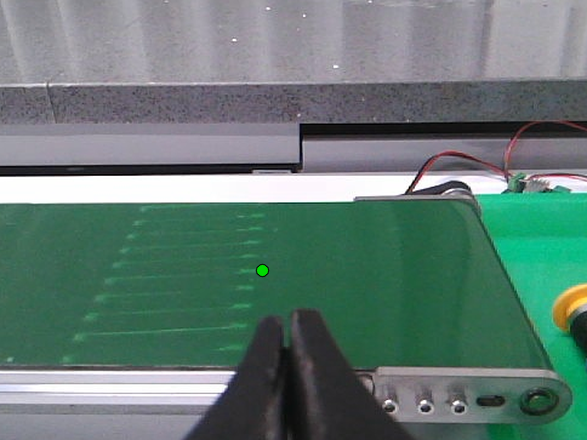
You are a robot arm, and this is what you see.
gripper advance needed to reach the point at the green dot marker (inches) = 7.5
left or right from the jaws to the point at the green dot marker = left
